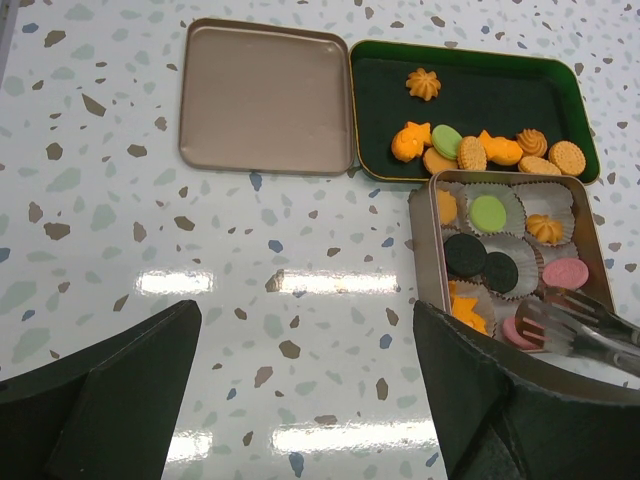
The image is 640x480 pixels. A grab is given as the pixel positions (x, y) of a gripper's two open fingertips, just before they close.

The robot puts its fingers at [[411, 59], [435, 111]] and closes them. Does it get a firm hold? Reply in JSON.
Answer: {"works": false, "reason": "blocked"}

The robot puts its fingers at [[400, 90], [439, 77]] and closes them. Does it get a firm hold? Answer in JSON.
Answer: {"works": true}

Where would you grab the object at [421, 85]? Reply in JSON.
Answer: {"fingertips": [[399, 104], [444, 70]]}

